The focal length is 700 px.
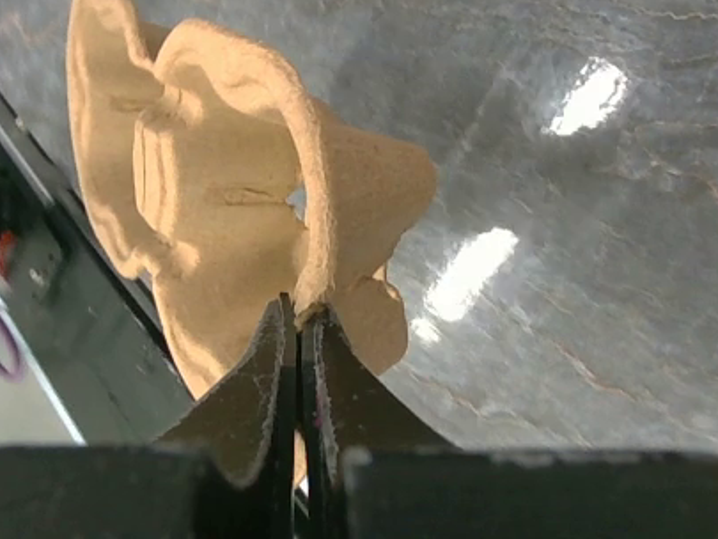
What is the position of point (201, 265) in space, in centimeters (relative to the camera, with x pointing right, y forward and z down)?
(-4.8, 20.6, -0.2)

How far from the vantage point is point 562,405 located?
0.305 m

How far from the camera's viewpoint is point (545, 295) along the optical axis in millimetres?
305

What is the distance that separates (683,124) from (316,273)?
0.198 metres

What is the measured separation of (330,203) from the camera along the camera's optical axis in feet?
0.411

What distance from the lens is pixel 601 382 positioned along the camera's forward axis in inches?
11.61

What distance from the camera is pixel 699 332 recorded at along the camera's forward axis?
10.72 inches

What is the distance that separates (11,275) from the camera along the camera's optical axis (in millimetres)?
550

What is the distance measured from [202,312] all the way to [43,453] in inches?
6.84

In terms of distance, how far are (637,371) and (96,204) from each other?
0.221 meters

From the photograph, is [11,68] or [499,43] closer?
[499,43]

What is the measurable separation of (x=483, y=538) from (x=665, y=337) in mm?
271

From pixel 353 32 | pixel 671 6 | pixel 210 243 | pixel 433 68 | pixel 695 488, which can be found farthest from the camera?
pixel 353 32

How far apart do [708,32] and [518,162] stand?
86 mm

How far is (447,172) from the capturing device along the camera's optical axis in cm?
32.6

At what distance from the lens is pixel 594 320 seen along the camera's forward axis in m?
0.294

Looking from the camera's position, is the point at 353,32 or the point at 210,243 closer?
the point at 210,243

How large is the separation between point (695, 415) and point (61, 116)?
45.6cm

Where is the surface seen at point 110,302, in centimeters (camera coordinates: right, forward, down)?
(-17.6, 48.2, 2.3)

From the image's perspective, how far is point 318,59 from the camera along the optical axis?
363 millimetres

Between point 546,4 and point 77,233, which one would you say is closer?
point 546,4

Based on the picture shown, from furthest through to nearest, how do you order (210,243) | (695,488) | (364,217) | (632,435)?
(632,435), (210,243), (364,217), (695,488)

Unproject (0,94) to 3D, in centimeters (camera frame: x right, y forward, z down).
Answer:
(-31.2, 57.3, -15.2)
